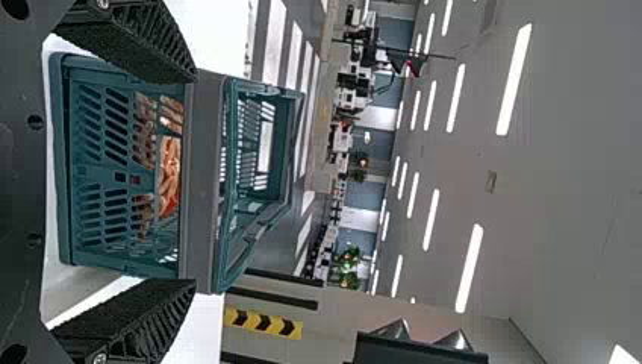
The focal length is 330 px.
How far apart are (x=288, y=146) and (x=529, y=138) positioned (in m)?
3.550

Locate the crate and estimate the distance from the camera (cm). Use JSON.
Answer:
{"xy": [205, 182], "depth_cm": 27.4}

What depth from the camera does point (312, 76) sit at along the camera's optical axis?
566.5cm

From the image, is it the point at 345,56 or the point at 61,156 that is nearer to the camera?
the point at 61,156

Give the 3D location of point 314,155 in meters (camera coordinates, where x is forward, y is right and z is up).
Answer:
(6.972, -0.148, 0.530)

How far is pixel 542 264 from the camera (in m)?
2.774

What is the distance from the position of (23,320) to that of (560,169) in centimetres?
337.7

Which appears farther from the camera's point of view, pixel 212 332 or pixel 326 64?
pixel 326 64

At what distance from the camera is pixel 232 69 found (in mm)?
646

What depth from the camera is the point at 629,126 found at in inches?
82.98

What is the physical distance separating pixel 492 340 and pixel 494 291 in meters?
0.914

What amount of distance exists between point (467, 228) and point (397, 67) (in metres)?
3.350

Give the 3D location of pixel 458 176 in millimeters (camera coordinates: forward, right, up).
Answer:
(5415, 2261, 63)

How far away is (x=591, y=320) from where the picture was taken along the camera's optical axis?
2.156 meters

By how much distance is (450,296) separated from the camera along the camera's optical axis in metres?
4.778

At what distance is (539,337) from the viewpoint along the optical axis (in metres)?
2.646

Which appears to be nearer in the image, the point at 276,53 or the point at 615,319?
the point at 615,319

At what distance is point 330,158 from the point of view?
379.92 inches

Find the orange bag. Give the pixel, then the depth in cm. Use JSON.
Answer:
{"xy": [167, 175], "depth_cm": 37.7}
